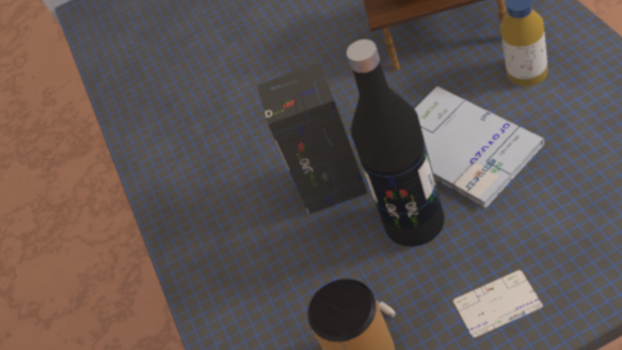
Looking through the camera, the book near (473, 145) is about 113cm away.
When the spot at (357, 331) and the spot at (398, 229) are compared by camera distance, the farther is the spot at (398, 229).
In the comparison between the can near (351, 331) and the bottle near (524, 43), the closer to the camera is the can.
The estimated depth of the spot at (431, 299) from the camera is 102cm.
Seen from the camera, of the spot at (404, 177) and the spot at (349, 106) the further one is the spot at (349, 106).
The spot at (441, 155) is more remote from the camera than the spot at (329, 299) by 20cm.
Taking depth into account, the can near (351, 331) and the spot at (329, 299) are 5cm apart.
